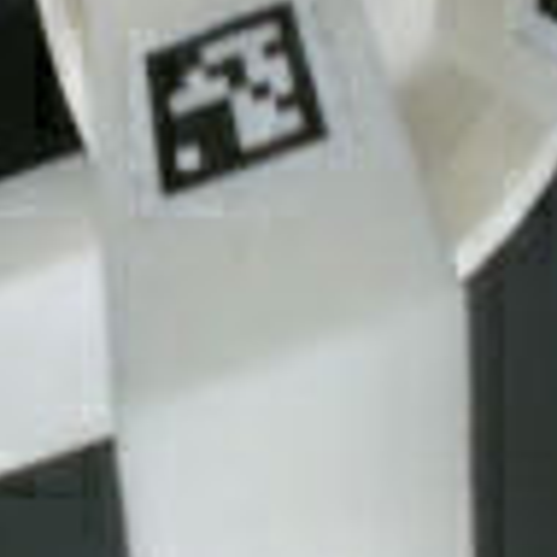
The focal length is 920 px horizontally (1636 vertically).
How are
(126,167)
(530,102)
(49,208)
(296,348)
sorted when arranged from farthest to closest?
1. (49,208)
2. (530,102)
3. (126,167)
4. (296,348)

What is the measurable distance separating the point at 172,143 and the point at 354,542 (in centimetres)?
3.7

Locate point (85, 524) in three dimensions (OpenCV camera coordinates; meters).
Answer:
(-0.042, 0.030, 0.198)

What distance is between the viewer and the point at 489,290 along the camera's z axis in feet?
0.670

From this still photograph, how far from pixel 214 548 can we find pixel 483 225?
0.083 meters

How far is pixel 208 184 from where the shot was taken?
11.1 centimetres

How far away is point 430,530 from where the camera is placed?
0.332 feet

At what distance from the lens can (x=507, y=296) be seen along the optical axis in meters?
0.205

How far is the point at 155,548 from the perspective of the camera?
9.5cm

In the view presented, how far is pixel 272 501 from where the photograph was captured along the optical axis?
0.317ft

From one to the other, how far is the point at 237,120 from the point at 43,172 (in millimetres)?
64

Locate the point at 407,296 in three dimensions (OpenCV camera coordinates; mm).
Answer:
(13, 1, 96)

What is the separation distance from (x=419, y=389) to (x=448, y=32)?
0.212ft

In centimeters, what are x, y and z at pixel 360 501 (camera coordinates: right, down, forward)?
(0.8, 1.3, 9.9)

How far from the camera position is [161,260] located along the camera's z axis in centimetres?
10.5

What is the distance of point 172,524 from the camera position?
9.5 cm

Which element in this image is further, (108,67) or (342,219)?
(108,67)

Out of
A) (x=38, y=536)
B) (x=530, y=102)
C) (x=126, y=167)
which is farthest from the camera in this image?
(x=38, y=536)

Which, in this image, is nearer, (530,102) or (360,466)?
(360,466)

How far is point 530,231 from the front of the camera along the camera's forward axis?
7.99 inches

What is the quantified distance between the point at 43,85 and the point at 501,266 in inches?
3.83

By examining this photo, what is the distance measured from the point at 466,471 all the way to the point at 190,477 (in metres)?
0.029

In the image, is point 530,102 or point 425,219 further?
point 530,102
